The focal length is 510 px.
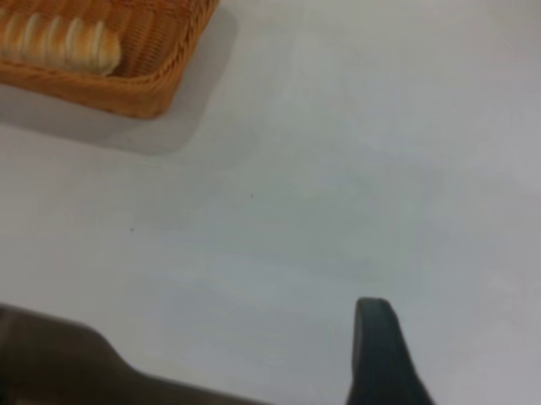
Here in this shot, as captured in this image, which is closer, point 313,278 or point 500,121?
point 313,278

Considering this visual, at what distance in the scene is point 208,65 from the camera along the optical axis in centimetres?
52.8

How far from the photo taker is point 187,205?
459 mm

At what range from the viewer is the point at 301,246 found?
1.480ft

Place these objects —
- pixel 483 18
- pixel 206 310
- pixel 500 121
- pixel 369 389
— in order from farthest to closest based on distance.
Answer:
pixel 483 18
pixel 500 121
pixel 206 310
pixel 369 389

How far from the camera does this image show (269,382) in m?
0.401

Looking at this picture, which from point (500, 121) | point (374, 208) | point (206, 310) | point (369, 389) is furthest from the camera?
point (500, 121)

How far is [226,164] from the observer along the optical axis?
481 millimetres

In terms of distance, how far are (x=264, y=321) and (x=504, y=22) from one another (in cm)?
44.1

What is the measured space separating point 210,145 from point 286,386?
8.93 inches

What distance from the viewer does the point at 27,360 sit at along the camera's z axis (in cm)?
39.3

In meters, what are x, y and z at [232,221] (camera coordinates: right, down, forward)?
(-0.030, 0.013, 0.456)

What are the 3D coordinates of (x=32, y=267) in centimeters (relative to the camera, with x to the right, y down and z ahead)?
(-19.1, 5.0, 42.4)

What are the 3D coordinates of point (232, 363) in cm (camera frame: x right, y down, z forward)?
(-2.7, 12.3, 40.5)

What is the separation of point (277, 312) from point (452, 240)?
0.174 metres

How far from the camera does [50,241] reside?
43.5 centimetres

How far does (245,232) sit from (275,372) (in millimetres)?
121

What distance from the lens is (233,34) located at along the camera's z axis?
0.548 metres

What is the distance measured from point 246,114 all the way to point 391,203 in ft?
0.540

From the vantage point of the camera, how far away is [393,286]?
1.451 feet

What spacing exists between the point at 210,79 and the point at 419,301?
0.292m

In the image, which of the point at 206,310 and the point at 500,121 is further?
the point at 500,121

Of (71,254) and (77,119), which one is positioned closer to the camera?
(71,254)
